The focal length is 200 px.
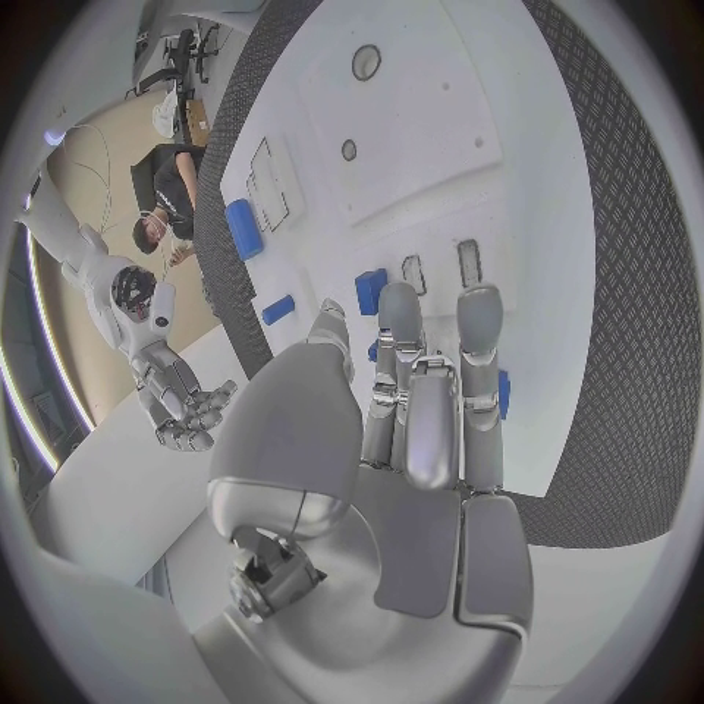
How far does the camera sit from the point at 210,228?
330 mm

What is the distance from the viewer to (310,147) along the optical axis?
5.28 inches

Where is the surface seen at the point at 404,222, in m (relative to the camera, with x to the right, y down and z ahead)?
(0.034, -0.070, 0.120)

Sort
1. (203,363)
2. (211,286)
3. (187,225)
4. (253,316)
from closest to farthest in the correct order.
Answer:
(253,316) → (211,286) → (187,225) → (203,363)

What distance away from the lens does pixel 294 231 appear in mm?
187

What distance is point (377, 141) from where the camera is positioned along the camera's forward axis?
9.9 cm

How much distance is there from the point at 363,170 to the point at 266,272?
7.15 inches

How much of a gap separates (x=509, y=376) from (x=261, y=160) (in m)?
0.26

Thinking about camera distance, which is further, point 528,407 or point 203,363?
point 203,363

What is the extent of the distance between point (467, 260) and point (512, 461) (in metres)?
0.15

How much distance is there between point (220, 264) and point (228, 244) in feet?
0.25

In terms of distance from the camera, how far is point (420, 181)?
0.316 feet

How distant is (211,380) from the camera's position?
117.4cm

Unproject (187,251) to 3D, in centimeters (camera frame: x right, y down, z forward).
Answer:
(-98.5, -48.3, 88.6)

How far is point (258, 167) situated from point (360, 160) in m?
0.11

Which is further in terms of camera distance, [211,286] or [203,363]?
[203,363]

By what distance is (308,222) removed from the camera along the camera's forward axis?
0.560ft

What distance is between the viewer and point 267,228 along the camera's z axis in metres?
0.21

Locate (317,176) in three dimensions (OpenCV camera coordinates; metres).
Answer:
(-0.030, -0.121, 0.144)

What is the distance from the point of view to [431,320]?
5.25 inches

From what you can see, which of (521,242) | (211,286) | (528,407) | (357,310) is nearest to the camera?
(521,242)

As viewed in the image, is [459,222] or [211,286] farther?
[211,286]

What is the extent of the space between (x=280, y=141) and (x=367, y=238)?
4.60 inches
